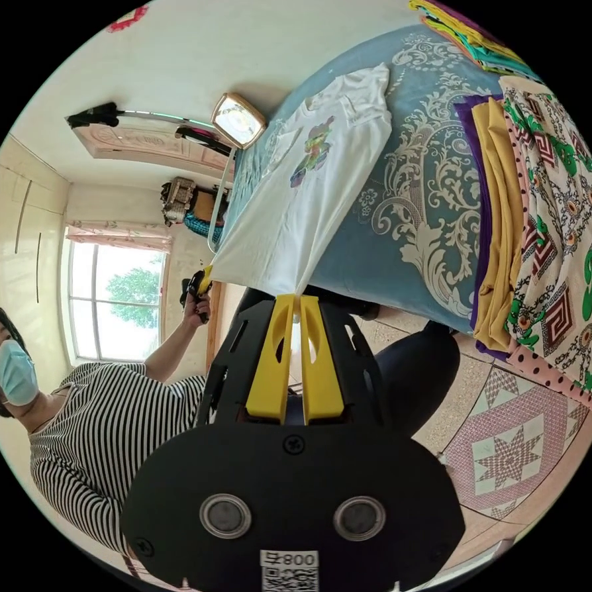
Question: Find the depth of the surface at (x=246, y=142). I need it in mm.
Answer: Maybe 1066 mm.

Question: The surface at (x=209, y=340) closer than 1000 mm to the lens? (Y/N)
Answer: N

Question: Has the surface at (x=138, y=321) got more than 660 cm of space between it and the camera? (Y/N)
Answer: N

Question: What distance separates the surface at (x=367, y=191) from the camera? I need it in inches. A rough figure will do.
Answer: It's roughly 12 in from the lens.

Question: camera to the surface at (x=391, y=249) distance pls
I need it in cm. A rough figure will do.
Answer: Roughly 27 cm.

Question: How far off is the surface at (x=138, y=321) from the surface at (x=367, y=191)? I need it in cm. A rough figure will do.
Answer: They're about 420 cm apart.

